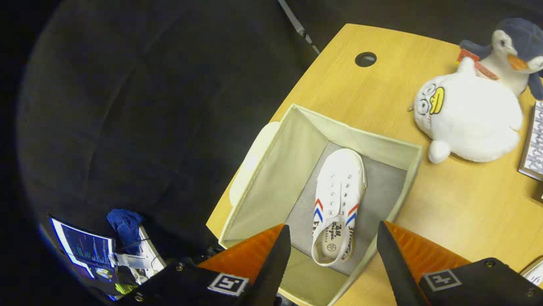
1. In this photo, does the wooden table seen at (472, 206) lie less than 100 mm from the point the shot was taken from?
No
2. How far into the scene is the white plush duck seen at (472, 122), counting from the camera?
20.3 cm
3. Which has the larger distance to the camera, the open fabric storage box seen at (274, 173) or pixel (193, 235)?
Pixel (193, 235)
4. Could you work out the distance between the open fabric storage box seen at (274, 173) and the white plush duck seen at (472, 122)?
31.3 cm
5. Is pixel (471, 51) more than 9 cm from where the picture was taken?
Yes
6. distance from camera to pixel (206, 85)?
74.4 cm
